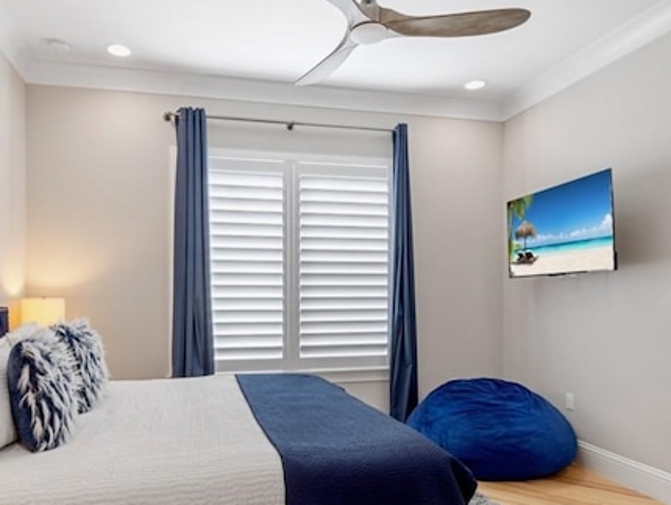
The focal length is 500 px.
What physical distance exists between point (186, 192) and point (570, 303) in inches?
114

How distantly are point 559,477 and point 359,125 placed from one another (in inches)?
117

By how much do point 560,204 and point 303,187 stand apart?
6.06 ft

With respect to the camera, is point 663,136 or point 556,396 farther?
point 556,396

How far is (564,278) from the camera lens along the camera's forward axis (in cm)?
383

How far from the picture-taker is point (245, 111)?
12.9ft

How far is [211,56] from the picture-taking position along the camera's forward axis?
3.48 m

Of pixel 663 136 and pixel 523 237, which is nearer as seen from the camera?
pixel 663 136

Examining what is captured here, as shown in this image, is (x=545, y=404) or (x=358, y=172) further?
(x=358, y=172)

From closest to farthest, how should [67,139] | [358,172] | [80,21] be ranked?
[80,21]
[67,139]
[358,172]

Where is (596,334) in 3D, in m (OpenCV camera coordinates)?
(1.76, 0.57, 3.50)

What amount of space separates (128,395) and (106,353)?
122cm

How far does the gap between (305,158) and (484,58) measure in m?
1.45

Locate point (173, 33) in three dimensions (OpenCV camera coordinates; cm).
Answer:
(-102, -136, 316)

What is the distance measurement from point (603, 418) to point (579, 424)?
22 cm

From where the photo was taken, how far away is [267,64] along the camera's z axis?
3.63m

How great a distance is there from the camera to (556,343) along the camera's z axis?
3.85 metres

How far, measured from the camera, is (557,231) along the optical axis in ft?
11.4

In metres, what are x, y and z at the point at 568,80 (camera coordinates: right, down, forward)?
(1.66, -1.22, 3.85)

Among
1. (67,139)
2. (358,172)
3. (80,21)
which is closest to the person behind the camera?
(80,21)

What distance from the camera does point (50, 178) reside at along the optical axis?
3461 mm

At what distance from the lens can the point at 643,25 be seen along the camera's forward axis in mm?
3240

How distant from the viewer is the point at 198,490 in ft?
4.52
